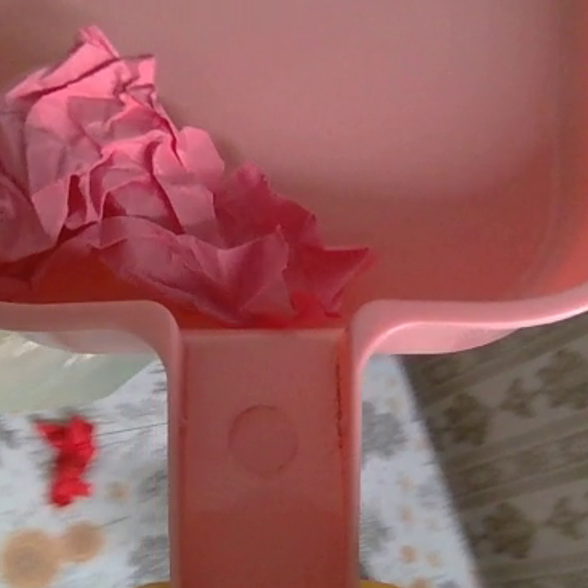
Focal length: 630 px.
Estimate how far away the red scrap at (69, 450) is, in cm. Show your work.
Physical span ≈ 6.0 cm
Edges: (64, 423), (78, 497)
Apparent span = √((78 - 64)² + (497 - 423)²) = 75 px
Distance = focal length × physical span / apparent span = 630 × 6.0 / 75 = 50.4 cm
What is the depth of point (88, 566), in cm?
47.6
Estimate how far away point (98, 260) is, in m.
0.118
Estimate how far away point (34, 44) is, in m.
0.128
